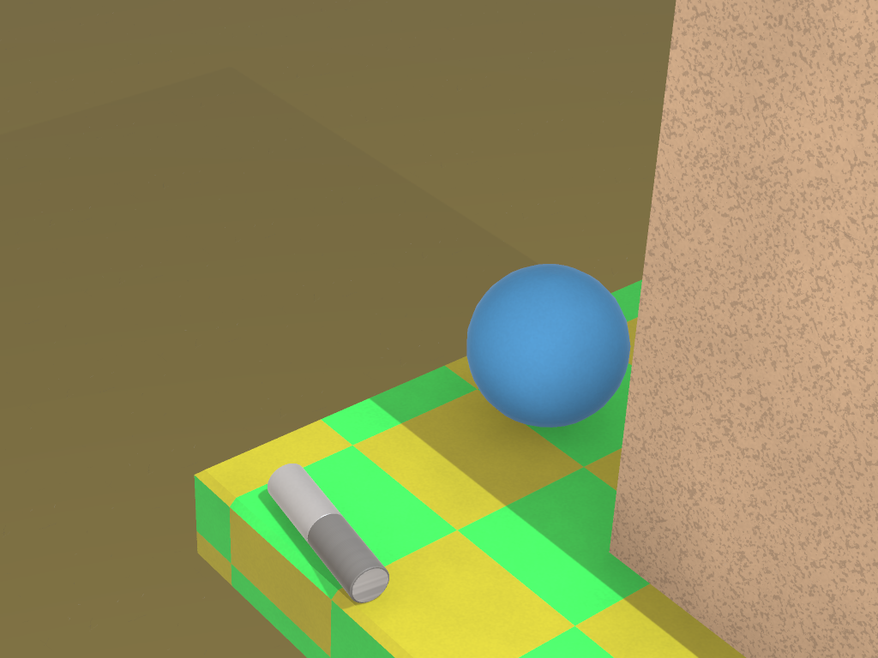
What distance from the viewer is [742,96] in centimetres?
36.1

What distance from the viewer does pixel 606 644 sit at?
1.378 ft

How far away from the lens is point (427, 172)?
2.497 metres

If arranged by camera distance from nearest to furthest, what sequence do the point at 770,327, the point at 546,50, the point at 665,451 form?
1. the point at 770,327
2. the point at 665,451
3. the point at 546,50

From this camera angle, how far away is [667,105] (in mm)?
379

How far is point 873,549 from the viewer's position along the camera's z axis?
0.374 meters

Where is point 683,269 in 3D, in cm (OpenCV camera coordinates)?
(5.2, -1.3, 39.2)

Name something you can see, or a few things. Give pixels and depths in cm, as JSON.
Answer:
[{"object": "ball", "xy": [548, 345], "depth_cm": 46.1}]

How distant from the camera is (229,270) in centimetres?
226.9

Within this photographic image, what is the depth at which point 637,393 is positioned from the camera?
41.8 cm

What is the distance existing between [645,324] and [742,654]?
79mm

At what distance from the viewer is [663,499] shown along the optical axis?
423mm

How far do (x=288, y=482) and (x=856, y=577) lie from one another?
0.141 meters

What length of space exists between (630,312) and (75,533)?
4.559 feet

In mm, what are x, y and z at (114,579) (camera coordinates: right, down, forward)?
(-316, 244, 1790)

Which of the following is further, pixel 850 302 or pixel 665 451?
pixel 665 451

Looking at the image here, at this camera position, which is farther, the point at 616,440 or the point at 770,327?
the point at 616,440
